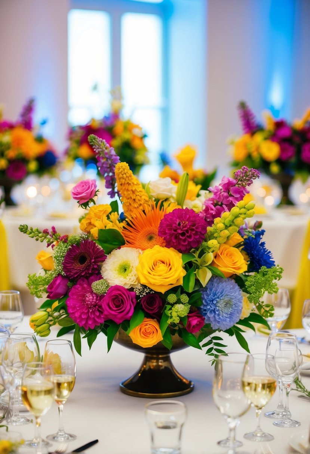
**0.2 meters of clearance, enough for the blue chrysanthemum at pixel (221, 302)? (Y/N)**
Y

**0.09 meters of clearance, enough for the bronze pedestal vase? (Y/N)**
N

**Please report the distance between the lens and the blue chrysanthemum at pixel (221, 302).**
around 1.84 meters

